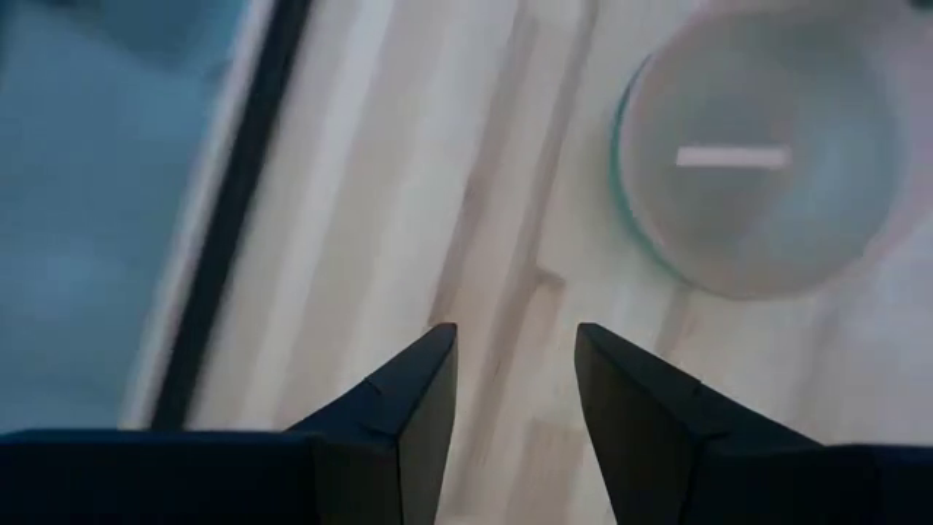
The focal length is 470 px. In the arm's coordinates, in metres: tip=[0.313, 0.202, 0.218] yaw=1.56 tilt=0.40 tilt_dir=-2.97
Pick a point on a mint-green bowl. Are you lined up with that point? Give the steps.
Mint-green bowl: pixel (758, 153)
Where the gripper would land: (511, 308)
Error right in the picture ~ 0.176 m
Error up in the picture ~ 0.107 m
Picture right, in the arm's axes = (cos(yaw), sin(yaw)) = (cos(1.56), sin(1.56)) = (0.011, 1.000)
Picture up, in the arm's axes = (-sin(yaw), cos(yaw)) = (-1.000, 0.011)
Move = error right * picture right + error up * picture up = 0.176 * (0.011, 1.000) + 0.107 * (-1.000, 0.011) = (-0.105, 0.177) m
Goal = tip + move = (0.313, 0.202) + (-0.105, 0.177) = (0.208, 0.379) m
Distance to move = sqrt((-0.105)**2 + 0.177**2) = 0.206 m
Lined up (within 0.02 m)? 0.206 >= 0.02, so no
